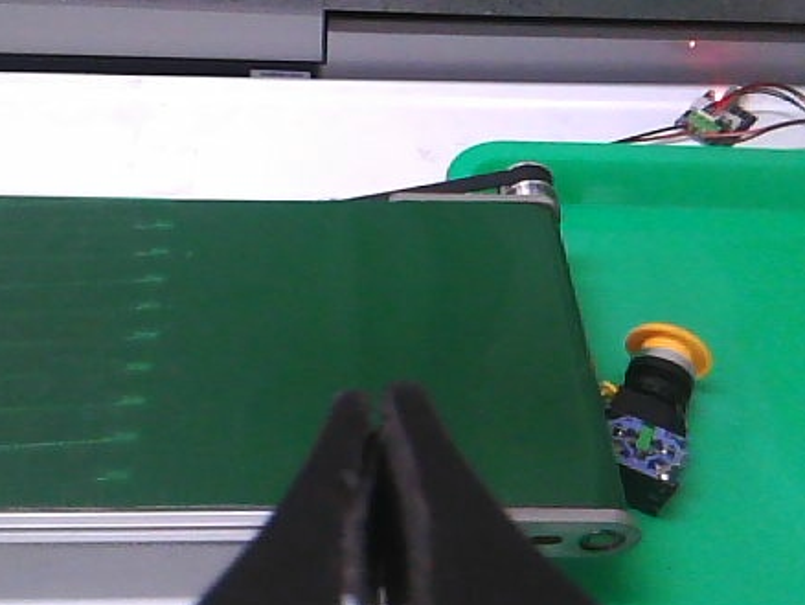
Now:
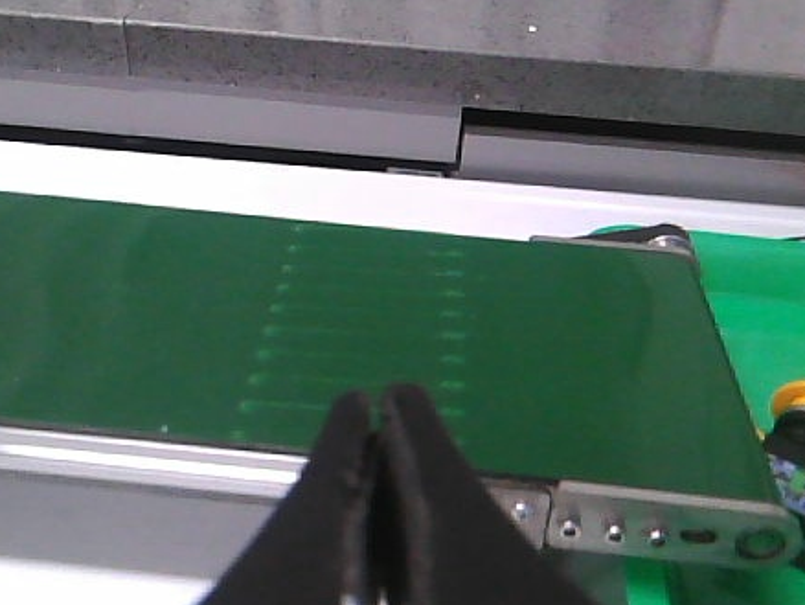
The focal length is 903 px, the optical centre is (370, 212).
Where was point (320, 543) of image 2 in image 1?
on the gripper
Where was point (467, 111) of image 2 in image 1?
[329, 12]
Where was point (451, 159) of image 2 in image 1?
[318, 58]
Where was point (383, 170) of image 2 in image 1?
[245, 74]
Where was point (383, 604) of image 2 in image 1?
moved
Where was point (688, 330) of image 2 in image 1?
[544, 300]
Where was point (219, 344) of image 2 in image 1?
[62, 377]
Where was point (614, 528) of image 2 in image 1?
hidden
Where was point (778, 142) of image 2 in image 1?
[650, 21]
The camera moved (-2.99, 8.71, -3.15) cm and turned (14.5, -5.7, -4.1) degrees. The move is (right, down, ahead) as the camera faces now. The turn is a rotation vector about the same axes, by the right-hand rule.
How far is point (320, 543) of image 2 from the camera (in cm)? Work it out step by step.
Match in image 1: it moves with the camera, so can't triangulate
Depth ≈ 7.8 cm
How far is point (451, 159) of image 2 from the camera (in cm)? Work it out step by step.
Match in image 1: (318, 58)
Lens distortion: small
Without the rotation = (318, 58) rotated by (-14.5, 5.7, 4.1) degrees = (411, 288)
Parallax in y = 288 - 159 = 129 px
Pixels from centre = 288 - 212 = 76 px
Depth = (focal length × move down - pixels from centre × move ahead) / parallax = (903 × 8.71 - 76 × (-3.15)) / 129 = (7865.13 - (-239.4)) / 129 = 8104.53 / 129 = 62.8 cm
